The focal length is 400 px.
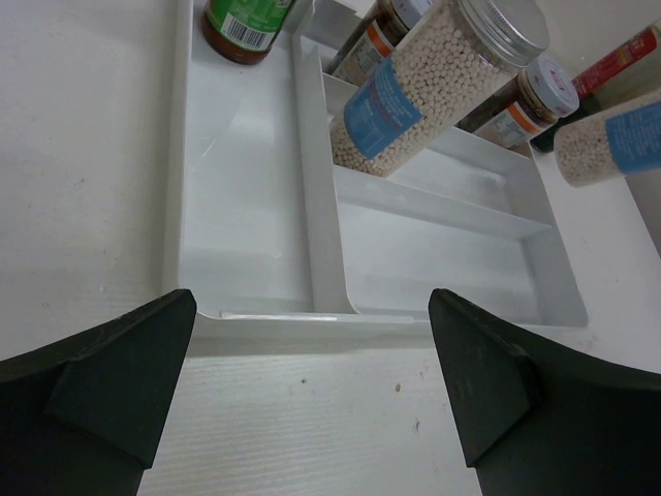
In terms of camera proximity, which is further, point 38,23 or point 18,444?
point 38,23

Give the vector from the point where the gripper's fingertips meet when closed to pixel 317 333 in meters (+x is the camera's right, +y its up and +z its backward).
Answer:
(0.002, -0.029, -0.084)

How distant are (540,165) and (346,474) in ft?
1.487

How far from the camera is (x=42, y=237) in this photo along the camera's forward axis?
7.55 inches

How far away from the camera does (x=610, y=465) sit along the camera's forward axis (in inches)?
2.32

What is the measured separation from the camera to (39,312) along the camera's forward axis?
180mm

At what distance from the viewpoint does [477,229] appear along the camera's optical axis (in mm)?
373

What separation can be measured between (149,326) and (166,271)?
9.6 centimetres

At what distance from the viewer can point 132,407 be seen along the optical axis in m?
0.104

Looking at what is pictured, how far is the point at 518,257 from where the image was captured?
0.399m

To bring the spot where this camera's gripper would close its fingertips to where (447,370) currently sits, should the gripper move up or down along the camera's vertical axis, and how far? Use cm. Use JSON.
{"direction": "down", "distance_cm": 2.1}

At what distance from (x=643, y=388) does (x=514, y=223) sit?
35.6 cm

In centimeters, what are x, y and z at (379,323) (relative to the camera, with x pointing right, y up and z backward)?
(3.2, -4.0, -22.8)

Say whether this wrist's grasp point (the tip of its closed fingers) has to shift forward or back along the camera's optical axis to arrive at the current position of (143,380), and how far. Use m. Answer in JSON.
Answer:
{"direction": "back", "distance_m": 0.040}

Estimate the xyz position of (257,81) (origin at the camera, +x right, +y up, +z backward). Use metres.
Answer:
(-0.049, 0.130, -0.302)

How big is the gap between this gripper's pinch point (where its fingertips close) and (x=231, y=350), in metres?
0.091

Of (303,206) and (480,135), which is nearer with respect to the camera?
(303,206)

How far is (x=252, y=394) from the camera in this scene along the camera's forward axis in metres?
0.216

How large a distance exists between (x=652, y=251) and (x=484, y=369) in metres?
0.685

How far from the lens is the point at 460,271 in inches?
13.48

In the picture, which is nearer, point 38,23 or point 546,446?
point 546,446

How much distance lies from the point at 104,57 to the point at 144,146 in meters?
0.064

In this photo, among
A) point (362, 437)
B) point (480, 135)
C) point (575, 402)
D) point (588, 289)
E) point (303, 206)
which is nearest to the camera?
point (575, 402)

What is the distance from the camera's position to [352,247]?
0.288 m

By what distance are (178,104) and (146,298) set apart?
112 mm

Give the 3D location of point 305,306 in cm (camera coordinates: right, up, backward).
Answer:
(-1.1, -3.3, -25.1)

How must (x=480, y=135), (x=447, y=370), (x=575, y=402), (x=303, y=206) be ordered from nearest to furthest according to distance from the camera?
(x=575, y=402) → (x=447, y=370) → (x=303, y=206) → (x=480, y=135)
